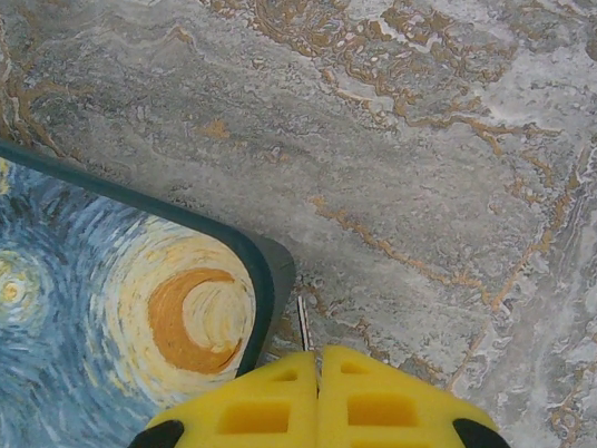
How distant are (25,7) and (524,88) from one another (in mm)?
193

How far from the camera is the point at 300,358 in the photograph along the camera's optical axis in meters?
0.09

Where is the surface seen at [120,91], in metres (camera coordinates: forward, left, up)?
(0.165, 0.067, 0.050)

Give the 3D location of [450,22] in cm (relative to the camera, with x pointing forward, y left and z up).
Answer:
(15.6, -5.6, 7.5)

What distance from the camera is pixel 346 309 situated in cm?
15.5

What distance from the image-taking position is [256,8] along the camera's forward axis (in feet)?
0.53

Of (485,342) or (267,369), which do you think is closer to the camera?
(267,369)

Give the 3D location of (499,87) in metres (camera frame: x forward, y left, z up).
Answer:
(0.154, -0.073, 0.050)

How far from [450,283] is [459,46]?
0.285ft

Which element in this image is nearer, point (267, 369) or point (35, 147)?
point (267, 369)

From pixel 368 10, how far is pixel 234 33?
5.1 cm

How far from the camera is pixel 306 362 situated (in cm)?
8.5

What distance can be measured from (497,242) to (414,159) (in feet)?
0.14

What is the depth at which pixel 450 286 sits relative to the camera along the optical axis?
153 mm

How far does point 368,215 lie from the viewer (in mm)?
156

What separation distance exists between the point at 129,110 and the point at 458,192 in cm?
12.5

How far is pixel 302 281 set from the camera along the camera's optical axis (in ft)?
0.51

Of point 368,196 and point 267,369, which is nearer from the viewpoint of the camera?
point 267,369

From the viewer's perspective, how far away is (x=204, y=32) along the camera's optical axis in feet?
0.54

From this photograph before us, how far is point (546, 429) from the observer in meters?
0.15

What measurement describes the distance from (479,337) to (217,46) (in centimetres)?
14.3
